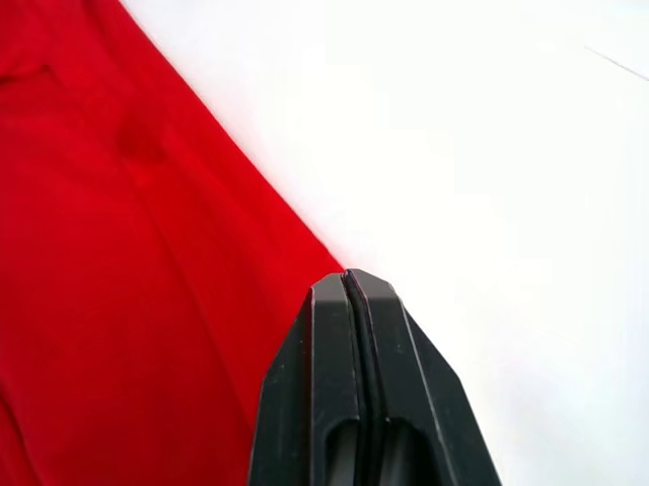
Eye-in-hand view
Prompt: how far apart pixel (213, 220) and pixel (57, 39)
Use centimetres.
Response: 18.3 cm

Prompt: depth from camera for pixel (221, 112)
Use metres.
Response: 0.238 m

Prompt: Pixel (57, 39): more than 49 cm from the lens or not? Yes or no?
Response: no

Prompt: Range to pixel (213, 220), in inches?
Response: 7.7 in

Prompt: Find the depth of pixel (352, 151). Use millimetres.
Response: 219 mm

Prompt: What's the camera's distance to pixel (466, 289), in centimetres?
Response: 17.7 cm

